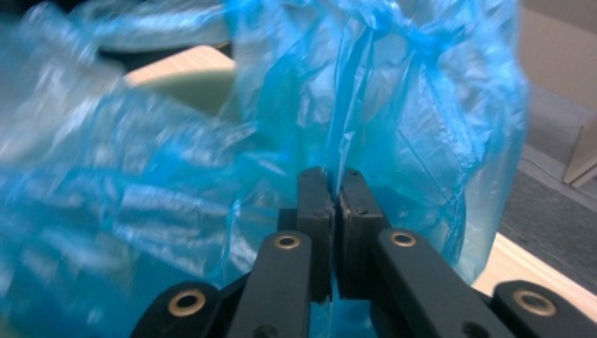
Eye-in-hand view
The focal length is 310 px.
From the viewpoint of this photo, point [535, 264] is 0.370 m away.
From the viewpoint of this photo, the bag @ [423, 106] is 0.090 m away.
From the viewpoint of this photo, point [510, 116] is 0.092 m away.
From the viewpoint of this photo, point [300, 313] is 0.040 m away.
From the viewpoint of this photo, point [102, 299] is 0.115 m away.
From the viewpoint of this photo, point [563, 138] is 1.534 m away.
